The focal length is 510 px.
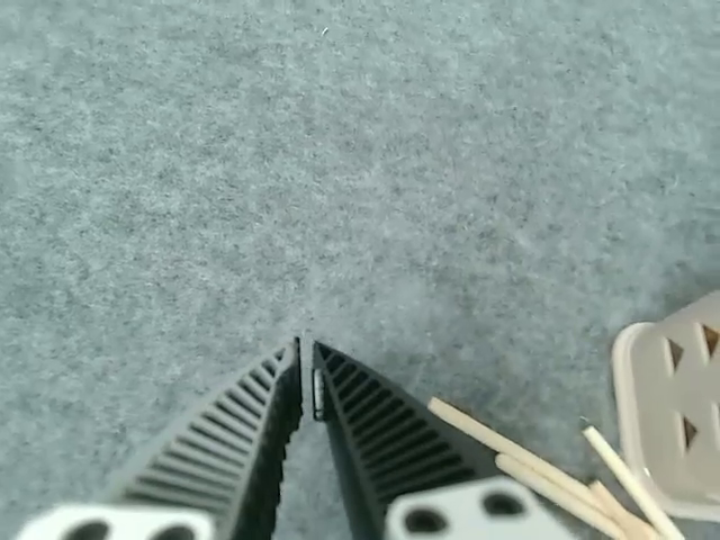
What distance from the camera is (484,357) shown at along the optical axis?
0.570 feet

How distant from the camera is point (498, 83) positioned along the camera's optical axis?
0.662 ft

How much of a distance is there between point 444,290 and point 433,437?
87mm

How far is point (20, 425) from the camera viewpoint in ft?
0.480

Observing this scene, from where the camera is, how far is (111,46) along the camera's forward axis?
180 millimetres

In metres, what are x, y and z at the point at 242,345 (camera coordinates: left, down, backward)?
(0.035, 0.026, -0.162)

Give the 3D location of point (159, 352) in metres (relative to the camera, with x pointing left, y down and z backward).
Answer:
(0.059, 0.027, -0.158)

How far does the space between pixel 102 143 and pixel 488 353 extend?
0.146 metres

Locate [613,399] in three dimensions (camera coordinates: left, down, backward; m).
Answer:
(-0.090, 0.047, -0.178)

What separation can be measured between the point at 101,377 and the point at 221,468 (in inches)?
3.30

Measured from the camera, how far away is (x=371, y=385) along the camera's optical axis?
0.375 feet

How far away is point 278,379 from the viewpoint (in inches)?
4.52

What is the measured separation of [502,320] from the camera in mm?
178

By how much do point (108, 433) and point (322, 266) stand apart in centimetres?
8.1

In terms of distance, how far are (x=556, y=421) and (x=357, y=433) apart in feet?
0.335

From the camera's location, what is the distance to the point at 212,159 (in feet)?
0.573

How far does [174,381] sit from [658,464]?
153 mm

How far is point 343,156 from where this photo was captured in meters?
0.183
